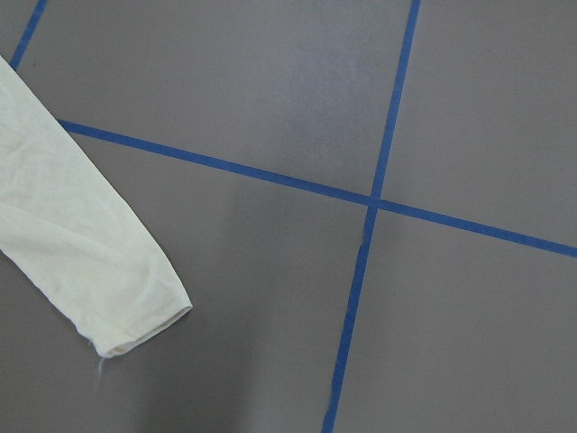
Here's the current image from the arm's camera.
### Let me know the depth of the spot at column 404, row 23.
It's about 46.8 centimetres away.

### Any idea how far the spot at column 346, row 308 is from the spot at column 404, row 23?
Just about 32.1 centimetres.

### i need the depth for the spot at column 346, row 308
Roughly 39.6 centimetres.

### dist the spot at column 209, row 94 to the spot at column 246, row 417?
About 31.8 centimetres apart.

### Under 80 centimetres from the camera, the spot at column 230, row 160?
yes

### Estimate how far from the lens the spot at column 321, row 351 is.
Close to 38.6 centimetres.

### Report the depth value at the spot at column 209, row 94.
Roughly 43.9 centimetres.

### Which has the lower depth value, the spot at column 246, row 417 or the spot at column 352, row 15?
The spot at column 246, row 417 is nearer.

